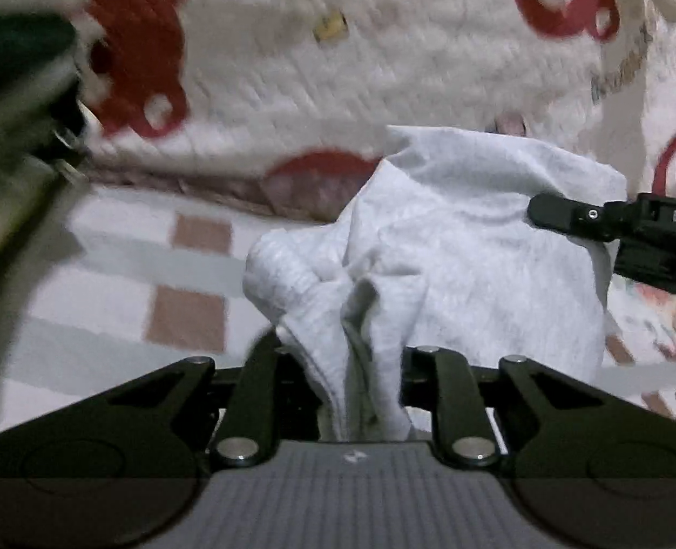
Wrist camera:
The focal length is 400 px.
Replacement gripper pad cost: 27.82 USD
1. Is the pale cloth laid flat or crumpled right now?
Crumpled and partly lifted
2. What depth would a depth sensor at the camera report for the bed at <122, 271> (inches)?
Around 14.7 in
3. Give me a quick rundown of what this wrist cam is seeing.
A black gripper is in the foreground with a light grey-white cloth bunched up between its jaws. A second black tool or gripper tip comes in from the right and touches the cloth. Behind are a white surface with brown and grey checks and a pale fabric with red cartoon-like prints.
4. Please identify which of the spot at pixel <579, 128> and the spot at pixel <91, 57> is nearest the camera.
The spot at pixel <91, 57>
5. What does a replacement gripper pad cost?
A replacement gripper pad costs 27.82 USD.
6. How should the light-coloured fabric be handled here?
Keep a firm pinch on it and move slowly so it doesn't slip or bunch up further.
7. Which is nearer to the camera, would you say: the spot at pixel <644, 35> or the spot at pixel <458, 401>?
The spot at pixel <458, 401>
